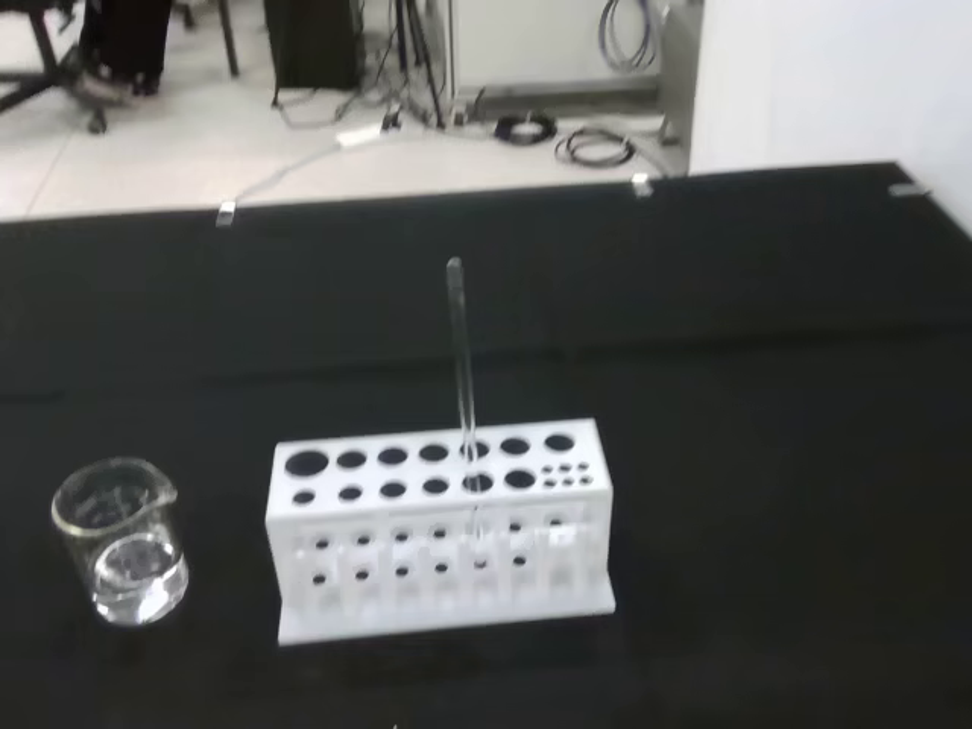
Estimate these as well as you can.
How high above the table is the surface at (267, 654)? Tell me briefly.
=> Its height is 0.0cm.
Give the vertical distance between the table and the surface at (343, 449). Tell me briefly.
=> Its height is 8.8cm.
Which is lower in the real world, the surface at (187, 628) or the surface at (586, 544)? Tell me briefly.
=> It's the surface at (187, 628).
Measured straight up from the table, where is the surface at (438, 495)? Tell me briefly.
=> It's 8.8cm up.
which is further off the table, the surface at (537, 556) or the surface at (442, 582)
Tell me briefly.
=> It's the surface at (537, 556).
